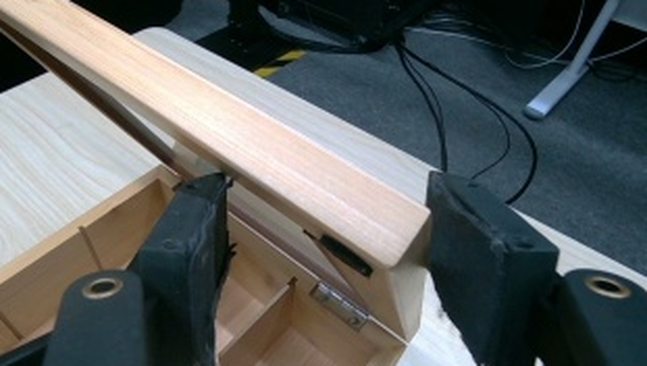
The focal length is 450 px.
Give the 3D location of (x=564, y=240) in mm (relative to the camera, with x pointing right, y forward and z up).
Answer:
(223, 438, -53)

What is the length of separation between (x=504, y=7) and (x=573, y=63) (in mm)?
320

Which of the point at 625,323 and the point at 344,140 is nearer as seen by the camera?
the point at 625,323

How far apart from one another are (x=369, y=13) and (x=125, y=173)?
1.370 metres

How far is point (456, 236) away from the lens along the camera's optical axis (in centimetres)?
8.6

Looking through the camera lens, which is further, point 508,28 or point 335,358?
point 508,28

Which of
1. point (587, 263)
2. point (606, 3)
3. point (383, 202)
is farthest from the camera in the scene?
point (606, 3)

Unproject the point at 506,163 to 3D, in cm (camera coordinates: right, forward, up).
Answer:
(54.3, 139.3, 5.9)

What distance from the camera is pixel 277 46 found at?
5.467ft

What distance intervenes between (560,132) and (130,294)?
166.8 centimetres

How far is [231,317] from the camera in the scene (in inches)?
13.51

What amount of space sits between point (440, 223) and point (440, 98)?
61.55 inches

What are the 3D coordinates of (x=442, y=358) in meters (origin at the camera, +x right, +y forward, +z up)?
(0.089, 0.350, -0.133)

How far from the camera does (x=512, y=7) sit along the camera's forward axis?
1.707 meters

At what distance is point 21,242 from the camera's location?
37.2 cm

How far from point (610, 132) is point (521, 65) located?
1.340 ft

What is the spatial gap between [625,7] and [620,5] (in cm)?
1.4

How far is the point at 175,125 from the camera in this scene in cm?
10.3

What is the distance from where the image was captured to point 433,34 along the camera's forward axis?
6.160 feet

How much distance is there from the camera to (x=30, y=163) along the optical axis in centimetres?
43.5

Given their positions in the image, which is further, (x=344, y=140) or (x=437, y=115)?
(x=437, y=115)

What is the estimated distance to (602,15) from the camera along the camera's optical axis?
1534 millimetres

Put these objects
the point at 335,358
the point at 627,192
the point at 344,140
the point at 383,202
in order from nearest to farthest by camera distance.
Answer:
the point at 383,202 < the point at 335,358 < the point at 344,140 < the point at 627,192
